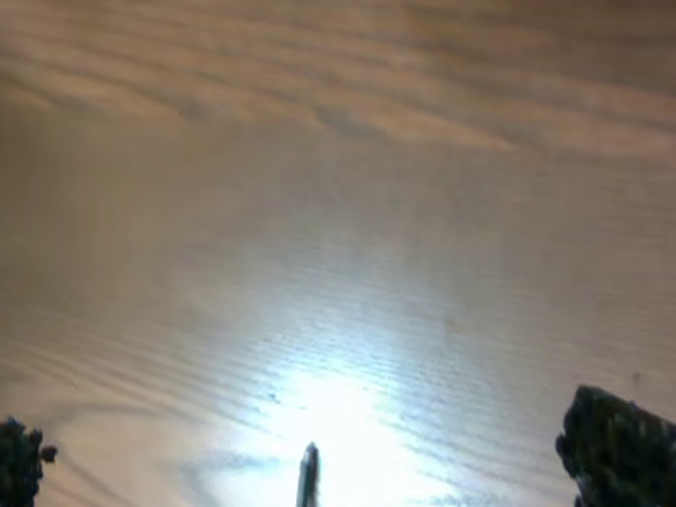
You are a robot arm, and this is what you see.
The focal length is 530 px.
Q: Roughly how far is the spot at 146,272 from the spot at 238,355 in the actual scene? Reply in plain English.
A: Straight line: 7.5 cm.
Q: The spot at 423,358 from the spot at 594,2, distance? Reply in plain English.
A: I get 18.3 cm.
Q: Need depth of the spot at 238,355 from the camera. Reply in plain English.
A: I'd estimate 30.3 cm.
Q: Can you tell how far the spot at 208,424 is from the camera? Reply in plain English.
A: I'd say 31.3 cm.
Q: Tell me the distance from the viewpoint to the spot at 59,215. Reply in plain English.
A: 31.6 cm.
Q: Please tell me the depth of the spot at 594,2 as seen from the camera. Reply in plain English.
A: That's 24.7 cm.
